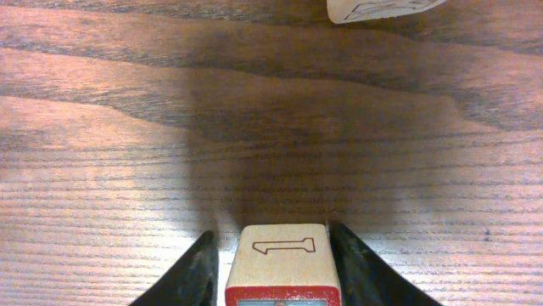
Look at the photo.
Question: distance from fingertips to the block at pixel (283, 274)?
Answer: 2.1 centimeters

